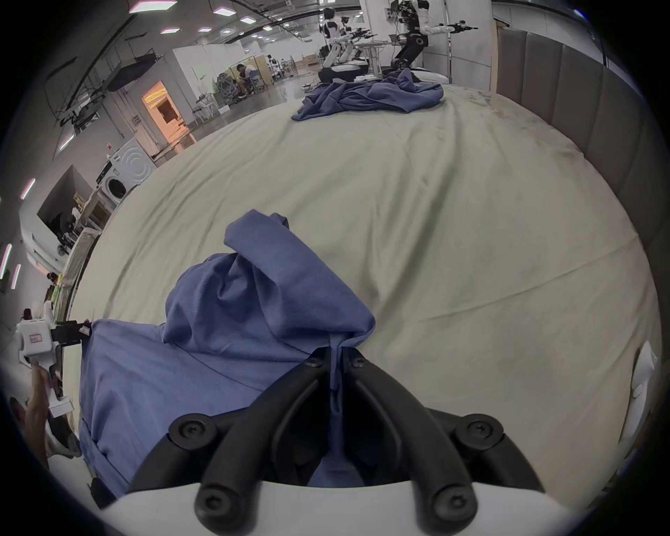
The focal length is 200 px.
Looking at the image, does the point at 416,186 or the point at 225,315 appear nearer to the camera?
the point at 225,315

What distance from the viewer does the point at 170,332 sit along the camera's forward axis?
0.124 meters

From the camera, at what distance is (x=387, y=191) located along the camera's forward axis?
177 mm

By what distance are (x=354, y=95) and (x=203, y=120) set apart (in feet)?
21.603

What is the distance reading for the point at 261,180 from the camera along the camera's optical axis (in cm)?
23.6

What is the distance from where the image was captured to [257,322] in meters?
0.125

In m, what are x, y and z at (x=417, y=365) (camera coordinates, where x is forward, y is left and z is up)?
(0.103, -0.049, -0.058)

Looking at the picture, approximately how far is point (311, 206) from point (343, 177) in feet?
0.172

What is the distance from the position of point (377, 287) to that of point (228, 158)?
0.383 metres

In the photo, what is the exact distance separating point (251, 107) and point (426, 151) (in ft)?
15.005

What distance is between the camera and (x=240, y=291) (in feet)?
0.405

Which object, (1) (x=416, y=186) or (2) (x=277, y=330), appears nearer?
(2) (x=277, y=330)

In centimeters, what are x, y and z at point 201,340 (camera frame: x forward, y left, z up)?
(11.7, 9.6, -5.2)

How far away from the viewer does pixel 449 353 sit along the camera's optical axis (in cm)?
10.2

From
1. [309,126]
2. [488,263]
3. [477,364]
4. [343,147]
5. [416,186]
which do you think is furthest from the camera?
[309,126]

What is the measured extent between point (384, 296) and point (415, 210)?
8.4 centimetres

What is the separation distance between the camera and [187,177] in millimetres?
345

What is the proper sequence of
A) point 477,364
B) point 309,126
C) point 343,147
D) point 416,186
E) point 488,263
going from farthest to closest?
point 309,126
point 343,147
point 416,186
point 488,263
point 477,364

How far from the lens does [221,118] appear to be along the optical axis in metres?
3.341

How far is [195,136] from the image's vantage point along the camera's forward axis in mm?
3193

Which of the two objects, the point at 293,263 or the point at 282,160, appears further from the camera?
the point at 282,160

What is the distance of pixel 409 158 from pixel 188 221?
1.011 feet

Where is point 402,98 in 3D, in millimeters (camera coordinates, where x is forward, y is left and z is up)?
(288, -136, 342)
